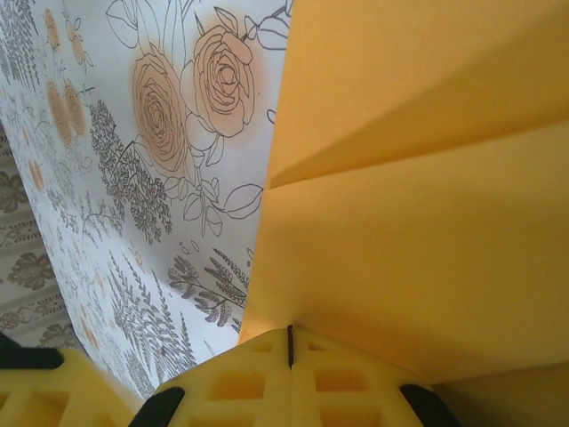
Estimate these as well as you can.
**For this image, is pixel (x=196, y=326) less than 8 cm away from the camera?
A) Yes
B) No**
B

**dist pixel (x=273, y=246) to pixel (x=268, y=202)?**
1.1 cm.

**what is distance of pixel (x=154, y=370) to the camera
A) 41.1 cm
B) 23.0 cm**
B

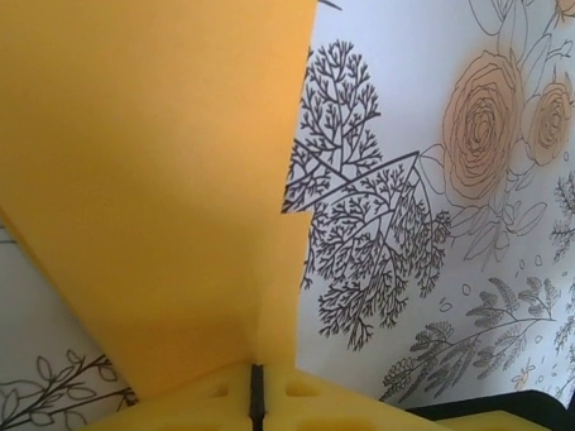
**For this image, is pixel (x=37, y=378) less than 3 cm away from the camera?
A) No
B) Yes**
A

**dist pixel (x=99, y=362) to pixel (x=197, y=139)?
A) 5.7 cm
B) 3.7 cm
C) 1.6 cm
D) 2.5 cm**
B

**what is distance of pixel (x=127, y=182) to the camera
A) 11.7 cm
B) 6.8 cm**
B

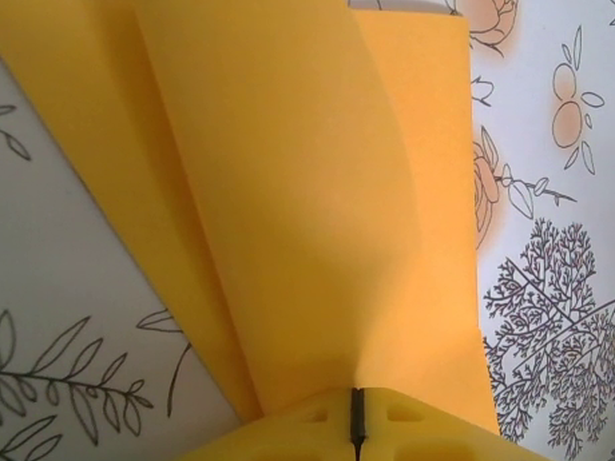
**For this image, is pixel (x=571, y=50) less than 6 cm away from the camera?
A) Yes
B) No**
B

**dist pixel (x=364, y=306) to pixel (x=111, y=214)?
A) 2.5 cm
B) 4.2 cm**
B

**what is distance of pixel (x=603, y=161) to the camera
A) 7.4 cm
B) 13.3 cm
C) 4.2 cm
D) 2.3 cm**
B

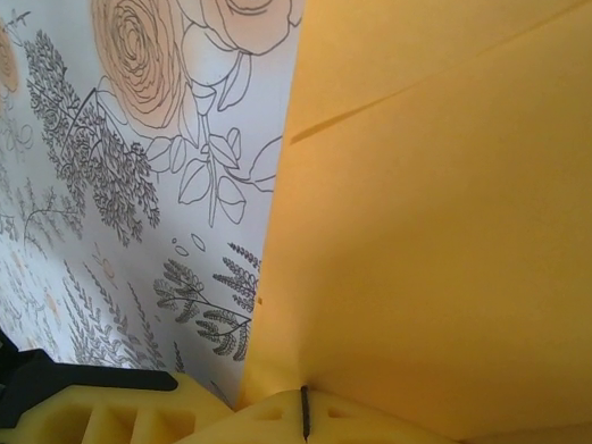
**For this image, is pixel (x=202, y=114) less than 6 cm away from the camera?
A) No
B) Yes**
A

**dist pixel (x=544, y=235) to pixel (x=305, y=211)?
A) 12.4 cm
B) 3.6 cm
C) 8.2 cm
D) 5.4 cm**
B

**what is distance of pixel (x=305, y=211) to the camera
A) 7.3 cm
B) 15.6 cm
C) 33.4 cm
D) 3.4 cm**
A

